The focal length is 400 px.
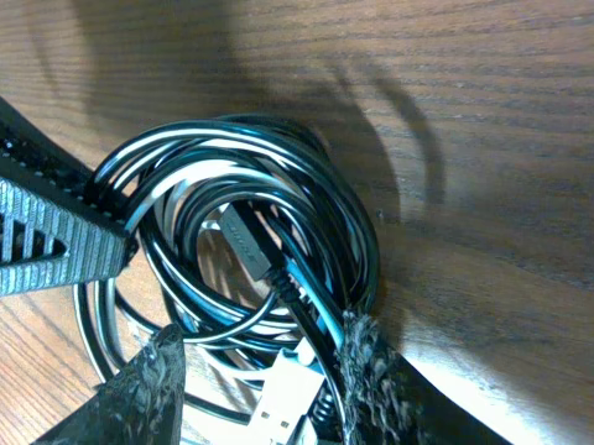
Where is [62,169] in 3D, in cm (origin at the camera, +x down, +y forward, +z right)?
(-1.4, 10.0, -6.2)

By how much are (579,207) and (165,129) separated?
0.098 metres

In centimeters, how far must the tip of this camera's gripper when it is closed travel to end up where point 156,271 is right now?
4.7

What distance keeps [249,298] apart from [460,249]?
0.070 meters

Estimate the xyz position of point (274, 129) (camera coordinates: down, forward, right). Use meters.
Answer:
(-0.027, 0.115, -0.007)

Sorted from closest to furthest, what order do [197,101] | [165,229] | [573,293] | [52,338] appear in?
[573,293] → [165,229] → [197,101] → [52,338]

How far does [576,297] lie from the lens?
96mm

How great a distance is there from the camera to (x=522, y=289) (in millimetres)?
101

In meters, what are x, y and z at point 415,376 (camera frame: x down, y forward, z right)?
(0.027, 0.073, 0.021)

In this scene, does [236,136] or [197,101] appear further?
[197,101]

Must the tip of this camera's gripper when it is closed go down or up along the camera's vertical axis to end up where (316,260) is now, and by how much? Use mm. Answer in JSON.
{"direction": "up", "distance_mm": 25}

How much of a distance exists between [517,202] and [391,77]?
46 millimetres

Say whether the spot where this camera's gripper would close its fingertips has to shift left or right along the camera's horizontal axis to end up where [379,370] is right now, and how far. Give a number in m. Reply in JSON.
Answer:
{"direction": "right", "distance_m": 0.026}

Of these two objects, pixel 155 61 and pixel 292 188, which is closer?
pixel 292 188

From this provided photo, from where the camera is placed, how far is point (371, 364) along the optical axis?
0.082 m

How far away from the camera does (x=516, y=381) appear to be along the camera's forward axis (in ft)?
0.336

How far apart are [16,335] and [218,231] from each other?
181mm

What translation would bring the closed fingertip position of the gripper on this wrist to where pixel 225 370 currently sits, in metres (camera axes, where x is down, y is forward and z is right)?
(0.014, 0.036, -0.013)

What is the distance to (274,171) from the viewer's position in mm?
103

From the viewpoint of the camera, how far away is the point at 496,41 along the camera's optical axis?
0.101 meters

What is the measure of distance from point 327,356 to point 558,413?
5.4 centimetres

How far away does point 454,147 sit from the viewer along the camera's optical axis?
0.351ft

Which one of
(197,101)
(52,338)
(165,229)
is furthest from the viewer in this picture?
(52,338)

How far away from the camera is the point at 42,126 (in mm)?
207

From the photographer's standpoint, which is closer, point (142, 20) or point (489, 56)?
point (489, 56)

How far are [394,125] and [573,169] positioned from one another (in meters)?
0.042

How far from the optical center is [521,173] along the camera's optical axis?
10.0 centimetres
